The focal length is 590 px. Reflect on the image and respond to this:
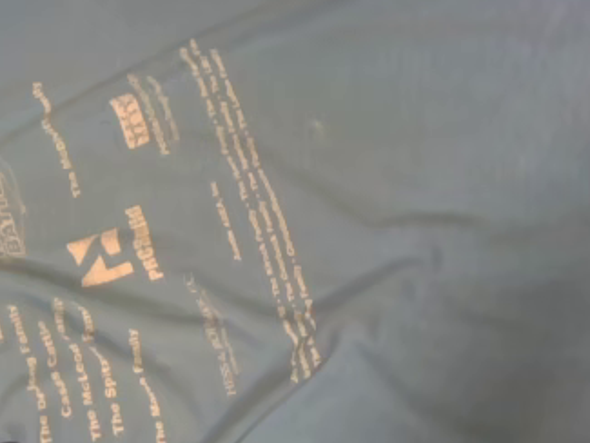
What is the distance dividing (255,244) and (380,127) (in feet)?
0.349

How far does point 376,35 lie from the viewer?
0.371 metres

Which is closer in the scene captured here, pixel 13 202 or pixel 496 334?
pixel 496 334

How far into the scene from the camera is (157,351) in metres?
0.393

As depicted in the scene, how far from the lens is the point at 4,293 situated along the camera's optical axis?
42.4cm

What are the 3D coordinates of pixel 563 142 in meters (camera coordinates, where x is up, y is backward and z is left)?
(0.043, -0.343, -0.149)

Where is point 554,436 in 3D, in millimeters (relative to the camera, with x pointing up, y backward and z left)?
(-122, -334, -146)

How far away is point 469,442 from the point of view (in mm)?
345

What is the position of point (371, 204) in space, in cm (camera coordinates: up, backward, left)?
(1.0, -36.6, -4.6)

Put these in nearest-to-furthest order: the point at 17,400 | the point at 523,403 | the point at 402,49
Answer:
the point at 523,403, the point at 402,49, the point at 17,400

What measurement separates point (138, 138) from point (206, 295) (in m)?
0.118

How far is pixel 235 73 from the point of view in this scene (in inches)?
15.43

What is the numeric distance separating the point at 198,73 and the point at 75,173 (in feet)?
0.376

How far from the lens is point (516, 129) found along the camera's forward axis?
349mm

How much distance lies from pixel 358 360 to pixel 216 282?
10.4 centimetres

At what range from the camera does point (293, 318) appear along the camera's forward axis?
0.373 metres

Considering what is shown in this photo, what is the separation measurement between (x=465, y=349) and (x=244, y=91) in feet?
0.695

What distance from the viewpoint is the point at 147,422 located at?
1.285ft

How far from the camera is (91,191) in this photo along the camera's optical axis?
0.412m

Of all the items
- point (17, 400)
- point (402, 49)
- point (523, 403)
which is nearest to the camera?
point (523, 403)

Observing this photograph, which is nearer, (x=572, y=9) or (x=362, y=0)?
(x=572, y=9)

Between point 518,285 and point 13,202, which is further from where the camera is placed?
point 13,202

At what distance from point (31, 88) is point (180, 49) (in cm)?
12.1
